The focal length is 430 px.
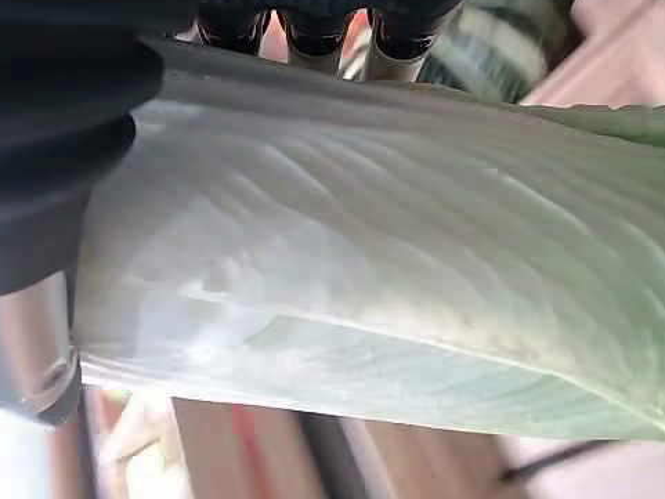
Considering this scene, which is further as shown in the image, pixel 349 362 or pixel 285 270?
pixel 349 362

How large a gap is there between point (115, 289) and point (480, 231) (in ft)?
0.247

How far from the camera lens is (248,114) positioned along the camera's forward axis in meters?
0.087

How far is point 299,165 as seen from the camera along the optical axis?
0.288ft

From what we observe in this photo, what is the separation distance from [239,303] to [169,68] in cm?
4.7

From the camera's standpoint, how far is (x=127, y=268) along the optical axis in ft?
0.269

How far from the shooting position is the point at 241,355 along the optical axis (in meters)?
0.099

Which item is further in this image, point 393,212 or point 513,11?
point 513,11

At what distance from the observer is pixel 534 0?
0.379 meters

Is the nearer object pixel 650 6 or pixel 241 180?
pixel 241 180

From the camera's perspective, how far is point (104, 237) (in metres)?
0.080

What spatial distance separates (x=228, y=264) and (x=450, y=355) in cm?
5.8

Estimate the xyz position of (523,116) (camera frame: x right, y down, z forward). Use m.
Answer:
(0.044, -0.031, 0.110)

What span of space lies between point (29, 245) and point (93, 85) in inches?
0.98

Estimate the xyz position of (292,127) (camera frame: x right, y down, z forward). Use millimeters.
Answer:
(-8, -24, 89)

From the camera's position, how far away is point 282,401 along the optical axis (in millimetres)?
112

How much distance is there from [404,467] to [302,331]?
16.92 inches

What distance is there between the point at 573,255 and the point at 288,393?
0.230 ft

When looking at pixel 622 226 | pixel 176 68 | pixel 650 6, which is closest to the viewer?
pixel 176 68

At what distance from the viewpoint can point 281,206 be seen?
85mm

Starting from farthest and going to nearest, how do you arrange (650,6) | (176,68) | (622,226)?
(650,6) → (622,226) → (176,68)

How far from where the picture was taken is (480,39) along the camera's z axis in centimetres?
38.6

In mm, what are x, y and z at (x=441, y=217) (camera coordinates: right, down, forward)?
(22, -6, 95)
